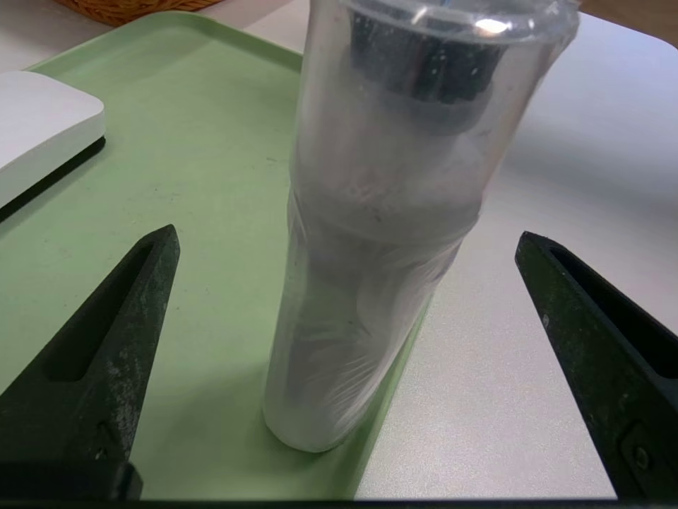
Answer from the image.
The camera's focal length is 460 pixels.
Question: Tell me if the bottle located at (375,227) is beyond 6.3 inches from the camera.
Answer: No

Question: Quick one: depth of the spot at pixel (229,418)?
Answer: 6.6 inches or so.

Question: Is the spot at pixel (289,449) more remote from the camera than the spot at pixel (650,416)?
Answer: Yes

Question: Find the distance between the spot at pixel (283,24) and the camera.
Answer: Roughly 15.7 inches from the viewpoint.

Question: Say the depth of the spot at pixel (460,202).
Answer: 3.5 inches from the camera.

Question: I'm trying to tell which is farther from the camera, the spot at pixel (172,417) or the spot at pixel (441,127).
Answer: The spot at pixel (172,417) is further away.

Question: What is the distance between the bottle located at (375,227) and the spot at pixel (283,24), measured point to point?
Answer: 14.7 inches

